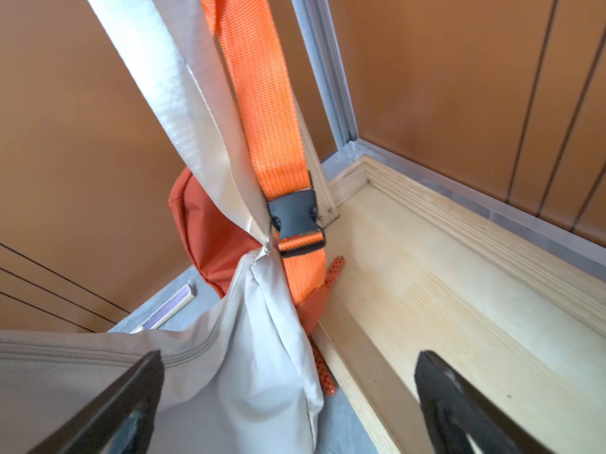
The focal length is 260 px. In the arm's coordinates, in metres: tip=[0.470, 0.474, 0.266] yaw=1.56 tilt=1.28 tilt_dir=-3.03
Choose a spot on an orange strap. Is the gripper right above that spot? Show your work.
Orange strap: at (237, 14)
Where the gripper would land: (374, 441)
Gap right in the image: about -0.003 m
Gap up in the image: about 0.160 m
Image right, in the arm's axes = (cos(yaw), sin(yaw)) = (cos(1.56), sin(1.56)) = (0.011, 1.000)
Image up, in the arm's axes = (-sin(yaw), cos(yaw)) = (-1.000, 0.011)
Move = gap right * image right + gap up * image up = -0.003 * (0.011, 1.000) + 0.160 * (-1.000, 0.011) = (-0.160, -0.001) m
New position = tip + move = (0.470, 0.474) + (-0.160, -0.001) = (0.310, 0.473) m
Length of the move = sqrt((-0.160)^2 + (-0.001)^2) = 0.160 m
Lined up (within 0.02 m)? 0.160 >= 0.02, so no
